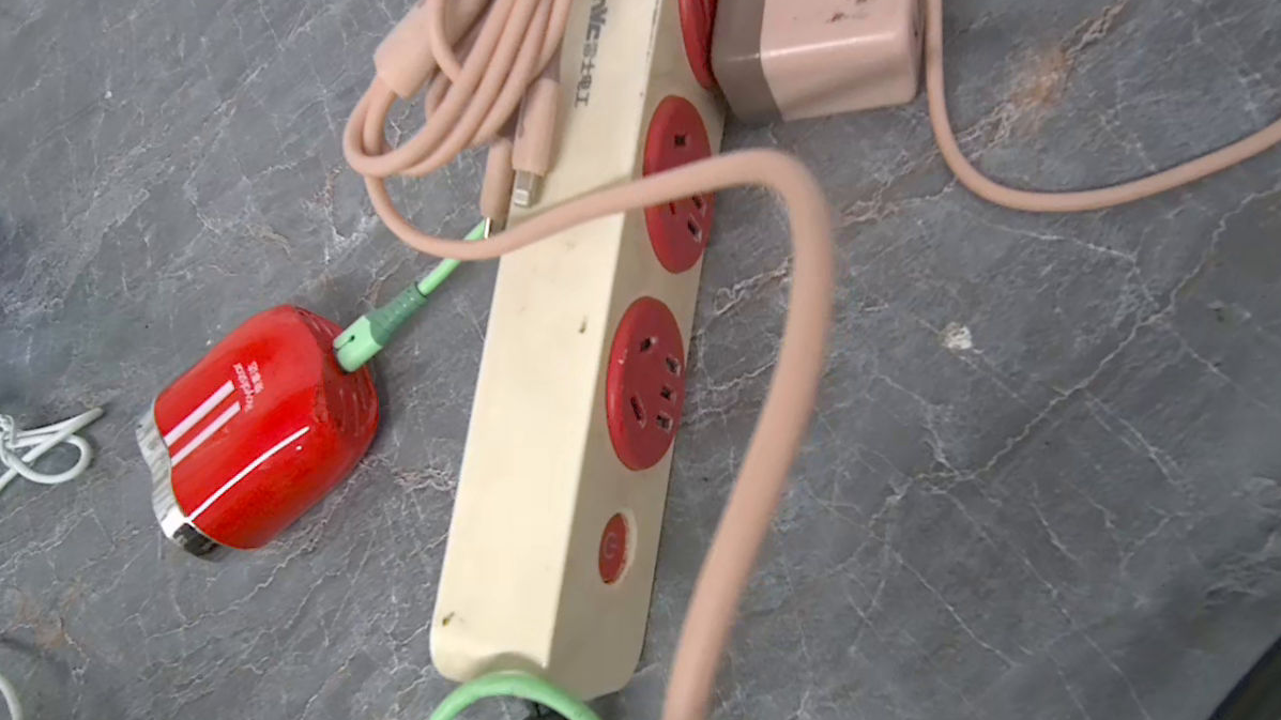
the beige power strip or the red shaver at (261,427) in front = the beige power strip
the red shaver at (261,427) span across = 7 centimeters
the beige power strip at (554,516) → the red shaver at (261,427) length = 11 centimeters
